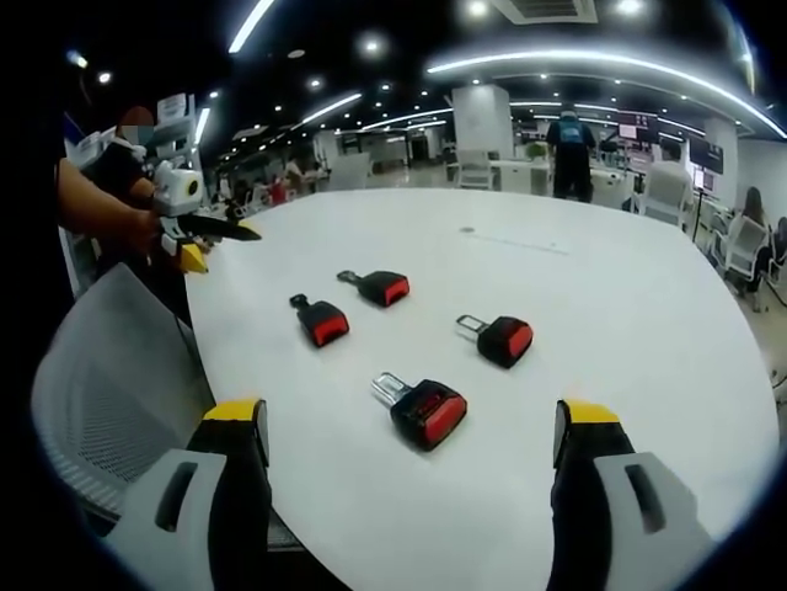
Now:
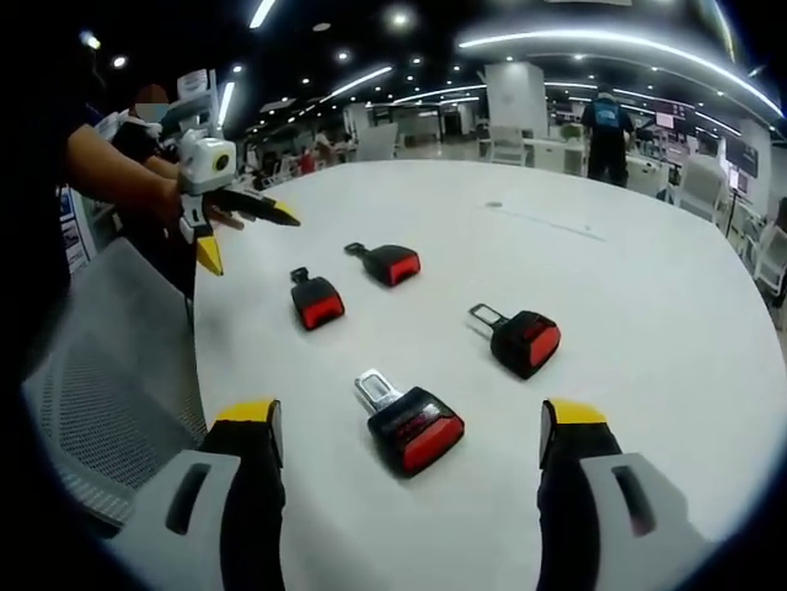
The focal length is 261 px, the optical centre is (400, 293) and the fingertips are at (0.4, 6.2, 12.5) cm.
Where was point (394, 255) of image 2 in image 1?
[386, 280]
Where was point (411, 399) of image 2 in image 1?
[422, 389]
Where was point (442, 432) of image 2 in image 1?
[452, 408]
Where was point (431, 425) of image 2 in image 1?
[443, 403]
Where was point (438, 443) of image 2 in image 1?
[451, 417]
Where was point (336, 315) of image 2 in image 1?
[342, 333]
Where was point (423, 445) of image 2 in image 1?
[440, 419]
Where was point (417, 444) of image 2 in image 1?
[435, 418]
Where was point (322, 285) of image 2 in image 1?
[326, 307]
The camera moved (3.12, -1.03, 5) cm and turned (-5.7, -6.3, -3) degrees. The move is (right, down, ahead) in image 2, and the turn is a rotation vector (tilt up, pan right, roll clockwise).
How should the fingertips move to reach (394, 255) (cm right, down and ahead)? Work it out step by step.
Match in image 1: (386, 280)
Lens distortion: small
Without the rotation = (386, 280) rotated by (5.7, 6.3, 3) degrees = (416, 254)
Disparity in x = 416 - 394 = 22 px
Pixels from centre = 416 - 400 = 16 px
Depth = (focal length * move right - pixels from centre * move ahead) / disparity = (261 * 3.12 - 16 * 5) / 22 = (814.32 - 80) / 22 = 734.32 / 22 = 33.4 cm
Right of the camera = (x - centre x) * depth / focal length = (394 - 400) * 33.4 / 261 = -0.8 cm
Down from the camera = (y - centre y) * depth / focal length = (255 - 293) * 33.4 / 261 = -4.9 cm
From the fingertips = (right, down, depth) - fingertips = (-0.8, -4.9, 33.4) - (0.4, 6.2, 12.5) = (-1.2, -11.1, 20.9) cm
Would the fingertips close on that exact spot? no
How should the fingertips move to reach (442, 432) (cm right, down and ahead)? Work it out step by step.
Match in image 1: (452, 408)
Lens distortion: too large to triangulate
Estimated depth ≈ 13.9 cm
Right of the camera ≈ 2.5 cm
Down from the camera ≈ 8.3 cm
From the fingertips = (right, down, depth) - fingertips = (2.5, 8.3, 13.9) - (0.4, 6.2, 12.5) = (2.1, 2.1, 1.4) cm
Would the fingertips close on that exact spot? no
